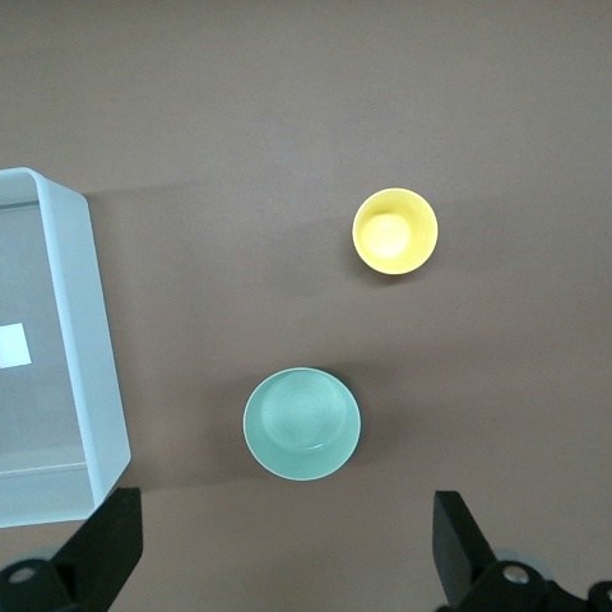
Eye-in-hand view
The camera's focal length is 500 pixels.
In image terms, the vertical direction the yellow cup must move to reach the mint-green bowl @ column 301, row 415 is down.
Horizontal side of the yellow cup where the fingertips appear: left
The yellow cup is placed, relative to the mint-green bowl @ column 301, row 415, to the right in this shot.
